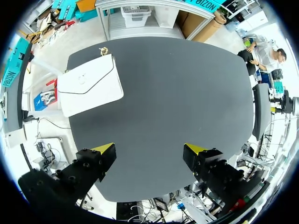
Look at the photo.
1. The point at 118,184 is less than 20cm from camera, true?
No.
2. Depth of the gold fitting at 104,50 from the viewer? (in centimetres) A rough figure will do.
23cm.
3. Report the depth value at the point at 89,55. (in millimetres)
275mm.
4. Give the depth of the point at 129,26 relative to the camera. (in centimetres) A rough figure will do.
86cm.
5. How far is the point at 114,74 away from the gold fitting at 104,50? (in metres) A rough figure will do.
0.09m.
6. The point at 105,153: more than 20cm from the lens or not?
No.
